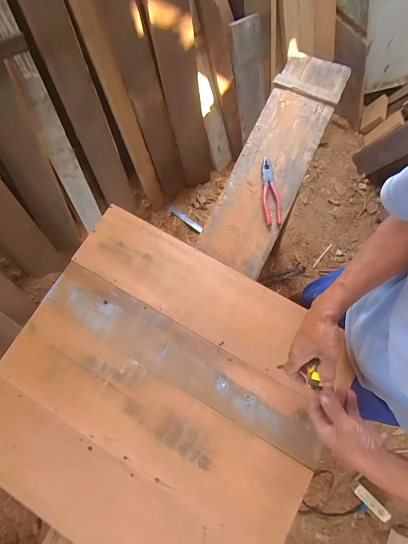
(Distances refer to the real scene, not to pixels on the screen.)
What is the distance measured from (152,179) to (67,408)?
85.5cm

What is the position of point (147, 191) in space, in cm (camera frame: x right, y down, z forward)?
(-22.1, -30.9, 118.7)

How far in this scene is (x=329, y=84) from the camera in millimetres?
887

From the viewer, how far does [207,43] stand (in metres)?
0.972

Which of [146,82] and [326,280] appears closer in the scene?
[326,280]

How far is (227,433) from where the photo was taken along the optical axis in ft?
1.897

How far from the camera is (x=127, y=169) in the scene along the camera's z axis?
3.554ft

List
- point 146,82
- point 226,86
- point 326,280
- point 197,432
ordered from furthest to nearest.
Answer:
1. point 226,86
2. point 146,82
3. point 326,280
4. point 197,432

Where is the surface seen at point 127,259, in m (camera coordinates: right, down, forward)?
(-0.183, -0.027, 0.711)

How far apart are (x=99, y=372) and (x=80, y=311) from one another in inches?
5.88

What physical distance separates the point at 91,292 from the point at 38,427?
309mm

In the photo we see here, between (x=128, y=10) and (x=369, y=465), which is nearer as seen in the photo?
(x=369, y=465)

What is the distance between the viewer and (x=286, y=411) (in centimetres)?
58.3

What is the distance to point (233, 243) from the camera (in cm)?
74.4

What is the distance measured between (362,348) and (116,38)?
95.0 centimetres

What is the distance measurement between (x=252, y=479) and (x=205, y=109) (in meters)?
1.209

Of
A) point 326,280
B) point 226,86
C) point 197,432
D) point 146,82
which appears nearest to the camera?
point 197,432

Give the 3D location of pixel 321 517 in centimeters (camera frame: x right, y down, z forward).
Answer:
(45.4, 95.2, 102.6)

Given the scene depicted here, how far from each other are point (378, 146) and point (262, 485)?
140.6 cm

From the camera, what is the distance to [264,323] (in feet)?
2.144

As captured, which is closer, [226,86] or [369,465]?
[369,465]

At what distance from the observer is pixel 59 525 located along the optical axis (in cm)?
53.6

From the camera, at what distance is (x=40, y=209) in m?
0.945
